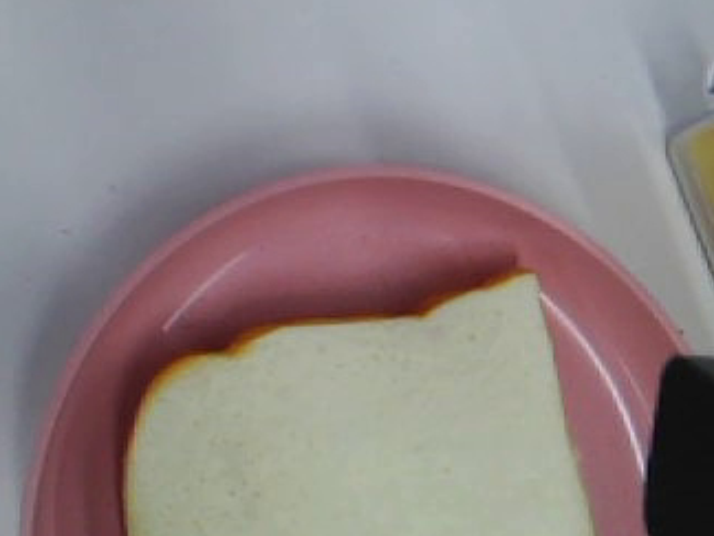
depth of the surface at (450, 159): 35.7 centimetres
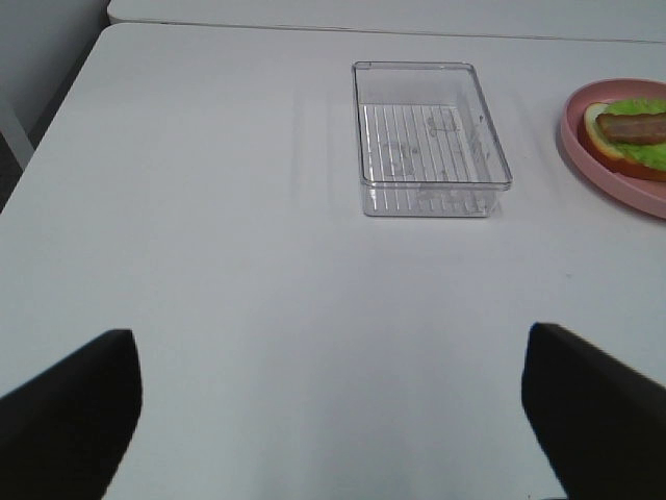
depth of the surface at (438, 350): 39.4 centimetres
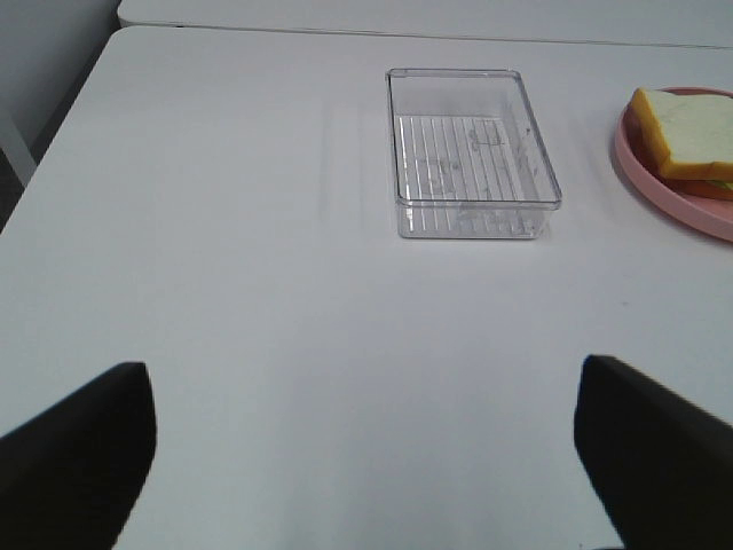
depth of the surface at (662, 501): 9.2 centimetres
